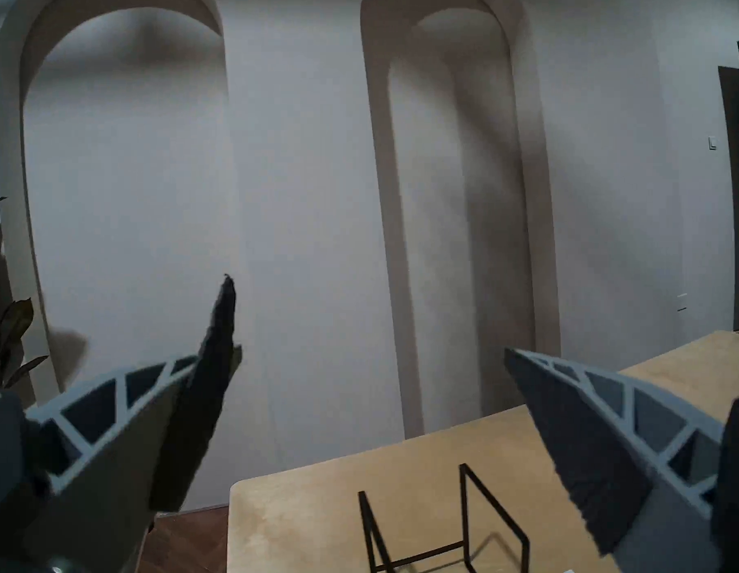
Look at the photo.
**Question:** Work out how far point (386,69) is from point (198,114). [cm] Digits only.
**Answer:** 79.3

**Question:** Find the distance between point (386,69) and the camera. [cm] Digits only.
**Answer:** 158.1

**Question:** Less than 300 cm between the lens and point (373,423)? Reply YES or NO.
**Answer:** YES

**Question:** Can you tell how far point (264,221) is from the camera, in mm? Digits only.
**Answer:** 1361

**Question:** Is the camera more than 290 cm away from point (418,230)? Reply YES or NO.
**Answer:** NO

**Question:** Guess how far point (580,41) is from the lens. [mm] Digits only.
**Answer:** 1616

